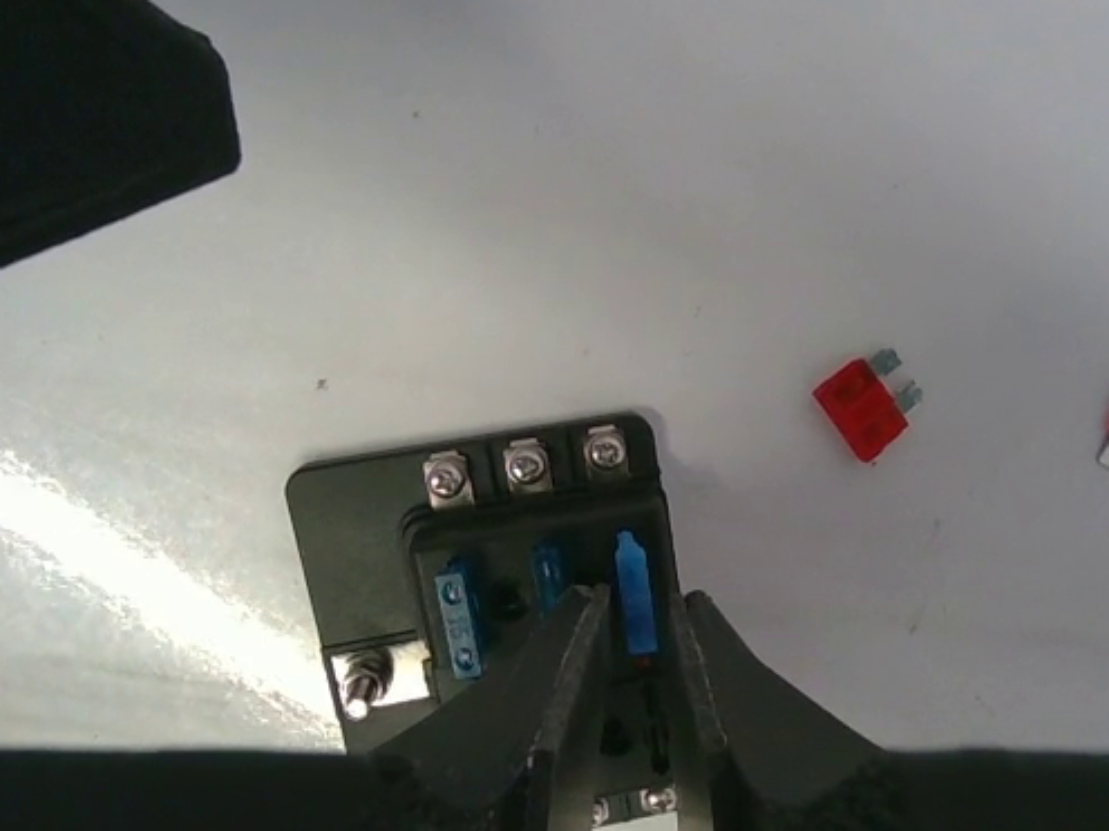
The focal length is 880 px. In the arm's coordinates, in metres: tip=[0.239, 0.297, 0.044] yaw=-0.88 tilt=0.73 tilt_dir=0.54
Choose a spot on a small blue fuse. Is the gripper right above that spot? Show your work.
Small blue fuse: at (633, 575)
Spot straight below the gripper: (615, 597)
Gap right in the image ≈ 0.003 m
Gap up in the image ≈ 0.004 m
Image right, in the arm's axes = (cos(yaw), sin(yaw)) = (cos(-0.88), sin(-0.88)) = (0.637, -0.771)
Image up, in the arm's axes = (-sin(yaw), cos(yaw)) = (0.771, 0.637)
Move = gap right × image right + gap up × image up = 0.003 × (0.637, -0.771) + 0.004 × (0.771, 0.637) = (0.005, 0.000) m
Target = tip + move = (0.239, 0.297) + (0.005, 0.000) = (0.244, 0.297) m
Distance to move = √(0.005² + 0.000²) = 0.005 m
Lined up (within 0.02 m)? 0.005 < 0.02, so yes
